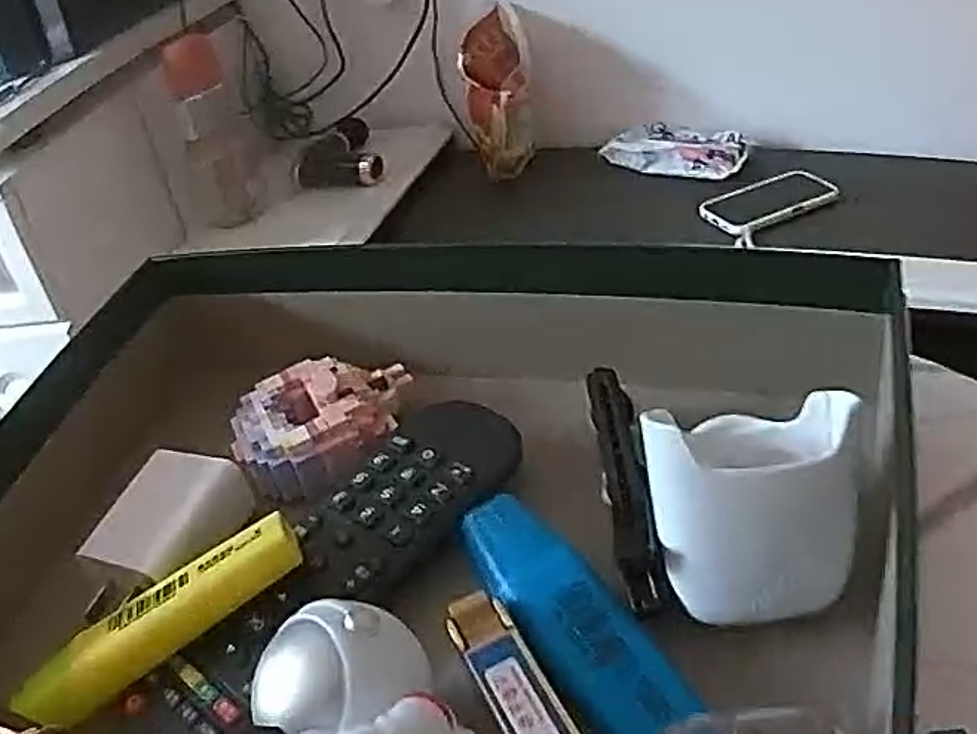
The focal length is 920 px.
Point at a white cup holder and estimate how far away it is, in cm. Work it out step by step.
Position in the image: (750, 510)
Opposite edges: (653, 524), (861, 498)
Size in the image = √((861 − 653)² + (524 − 498)²) = 210 px
Physical size ≈ 5.1 cm
Distance = focal length × physical size ÷ size in the image = 920 × 5.1 ÷ 210 = 22.3 cm
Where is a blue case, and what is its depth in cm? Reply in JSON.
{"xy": [581, 636], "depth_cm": 22.1}
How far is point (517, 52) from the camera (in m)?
1.094
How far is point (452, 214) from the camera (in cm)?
109.7
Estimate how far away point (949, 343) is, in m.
0.918
